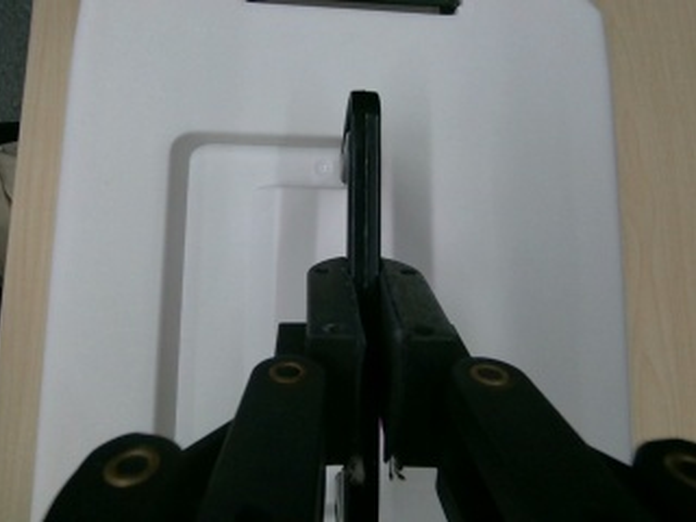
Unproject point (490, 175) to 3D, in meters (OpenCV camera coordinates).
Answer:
(0.042, -0.025, 0.142)

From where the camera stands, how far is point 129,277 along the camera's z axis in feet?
0.417

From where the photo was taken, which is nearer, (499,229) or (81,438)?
(81,438)

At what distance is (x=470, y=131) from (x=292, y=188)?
0.056 m

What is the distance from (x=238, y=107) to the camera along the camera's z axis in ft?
0.457

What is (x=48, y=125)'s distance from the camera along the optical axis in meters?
0.313

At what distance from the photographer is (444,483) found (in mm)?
73

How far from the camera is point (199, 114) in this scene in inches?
5.43

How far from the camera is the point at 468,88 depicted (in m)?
0.146

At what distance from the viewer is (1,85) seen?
0.979 meters

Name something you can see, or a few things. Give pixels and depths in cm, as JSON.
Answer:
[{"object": "handle", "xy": [364, 185], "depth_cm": 9.7}, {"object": "white lid", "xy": [505, 218], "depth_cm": 14.0}]

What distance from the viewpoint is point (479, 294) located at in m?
0.136

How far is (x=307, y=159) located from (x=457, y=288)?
2.26 inches

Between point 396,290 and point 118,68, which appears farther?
point 118,68

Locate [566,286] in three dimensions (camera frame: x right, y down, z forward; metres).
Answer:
(0.061, 0.007, 0.137)

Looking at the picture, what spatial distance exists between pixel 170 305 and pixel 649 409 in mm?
313

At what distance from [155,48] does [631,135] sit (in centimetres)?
31.9

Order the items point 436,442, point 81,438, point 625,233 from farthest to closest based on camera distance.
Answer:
point 625,233 > point 81,438 > point 436,442
